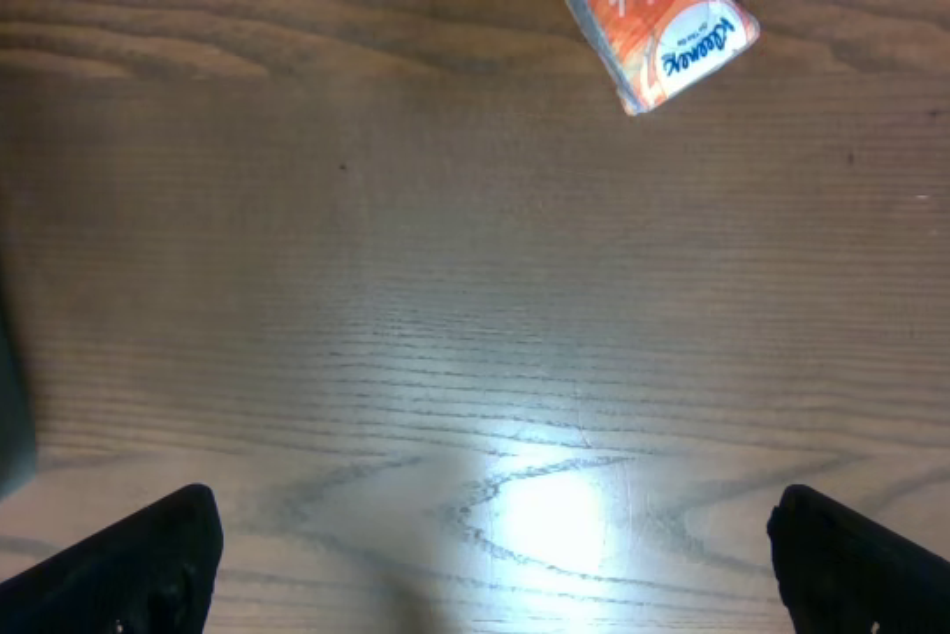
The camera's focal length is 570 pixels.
The snack bag located at (664, 41) appears at a camera distance of 21.2 cm.
The alignment correction needed for the snack bag located at (664, 41) in the gripper frame is 6.6 cm to the right and 7.2 cm up.
